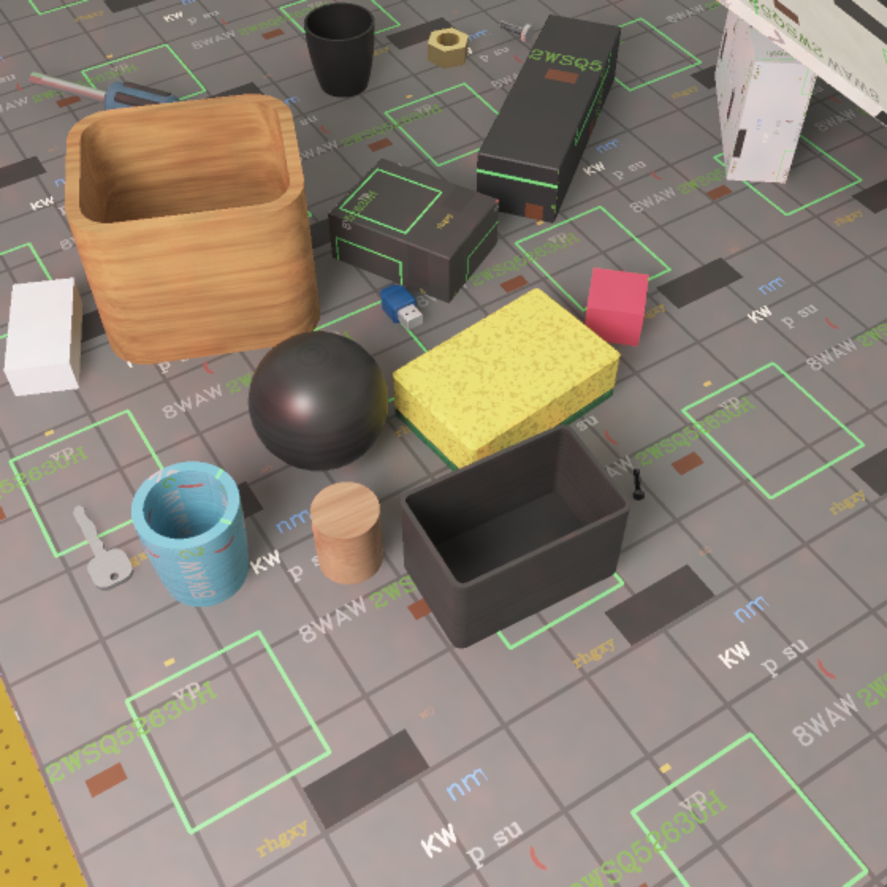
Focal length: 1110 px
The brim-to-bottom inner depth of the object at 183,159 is 84 mm.
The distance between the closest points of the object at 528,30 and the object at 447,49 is 33 mm.
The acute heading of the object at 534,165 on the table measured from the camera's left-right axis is 71°.
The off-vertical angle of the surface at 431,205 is 90°.
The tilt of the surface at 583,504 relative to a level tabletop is 90°.
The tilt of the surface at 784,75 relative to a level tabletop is 90°.
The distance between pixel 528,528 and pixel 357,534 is 89 mm.
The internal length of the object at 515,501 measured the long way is 82 mm.
